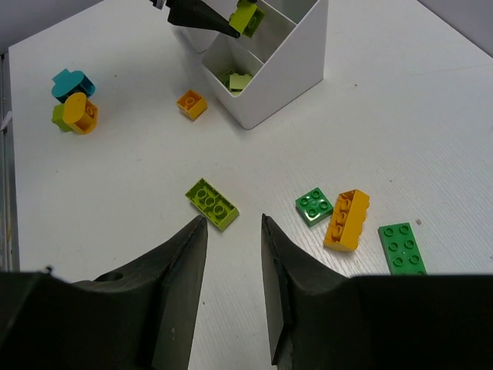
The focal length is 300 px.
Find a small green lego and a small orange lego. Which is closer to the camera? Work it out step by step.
Small green lego: at (313, 207), depth ~ 34.3 cm
Small orange lego: at (192, 104), depth ~ 44.4 cm
Compare the depths: 34.3 < 44.4
Closer to the camera: small green lego
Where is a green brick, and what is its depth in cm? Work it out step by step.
Position in the image: (404, 261)
Edge pixels: (386, 256), (416, 246)
Size in the image = sqrt((416 - 386)**2 + (256 - 246)**2) = 32 px
Actual size ~ 3.3 cm
Distance = focal length * actual size / size in the image = 300 * 3.3 / 32 = 30.9 cm
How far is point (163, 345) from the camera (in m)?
0.074
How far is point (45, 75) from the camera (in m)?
0.587
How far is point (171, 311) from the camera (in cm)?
8.0
